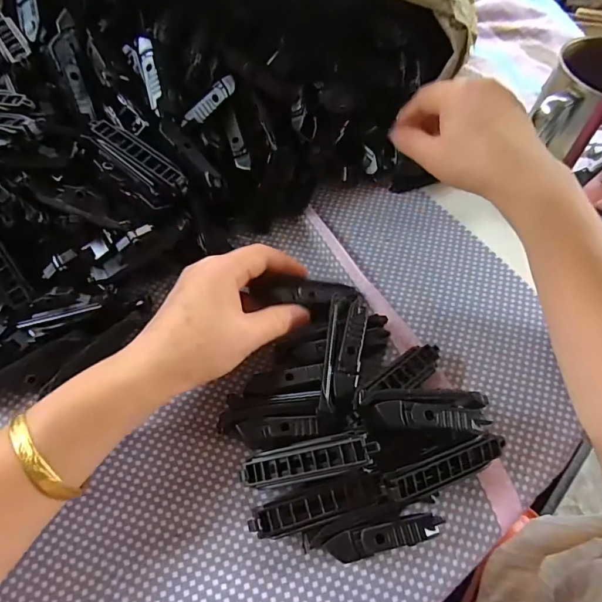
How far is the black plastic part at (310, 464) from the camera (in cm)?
23.6
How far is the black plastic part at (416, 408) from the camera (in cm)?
23.7
